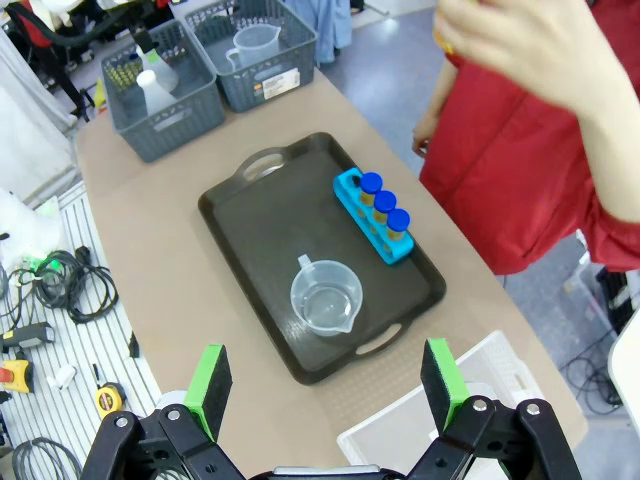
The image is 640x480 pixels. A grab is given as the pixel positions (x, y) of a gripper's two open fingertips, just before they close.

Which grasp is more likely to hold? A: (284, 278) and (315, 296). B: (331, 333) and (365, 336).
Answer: A

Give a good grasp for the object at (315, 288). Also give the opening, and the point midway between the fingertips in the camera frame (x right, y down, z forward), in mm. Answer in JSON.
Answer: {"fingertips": [[334, 316], [368, 322]], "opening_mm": 48, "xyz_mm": [42, 101, 492]}

